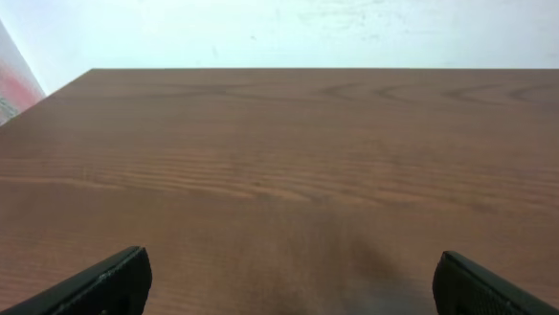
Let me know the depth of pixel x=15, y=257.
302 millimeters.
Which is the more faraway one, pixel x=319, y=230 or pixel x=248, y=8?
Pixel x=248, y=8.
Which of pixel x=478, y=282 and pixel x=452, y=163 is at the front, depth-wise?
Pixel x=478, y=282.
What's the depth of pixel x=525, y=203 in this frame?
298 millimeters.
